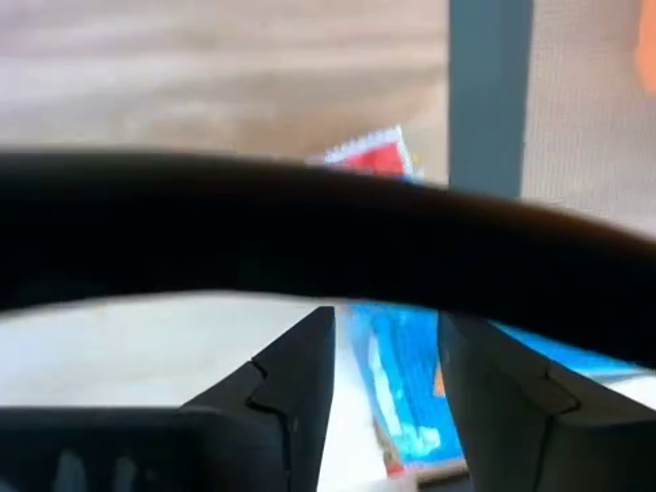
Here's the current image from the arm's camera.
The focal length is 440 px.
As far as I can tell, pixel [615, 25] is 5.4 in from the camera.
As far as I can tell, pixel [547, 107] is 5.7 in from the camera.
As far as I can tell, pixel [231, 334] is 6.5 in from the camera.
As far as I can tell, pixel [614, 160] is 6.2 in from the camera.
As far as I can tell, pixel [148, 63] is 4.9 in from the camera.
As far as I can tell, pixel [111, 402] is 6.6 in from the camera.
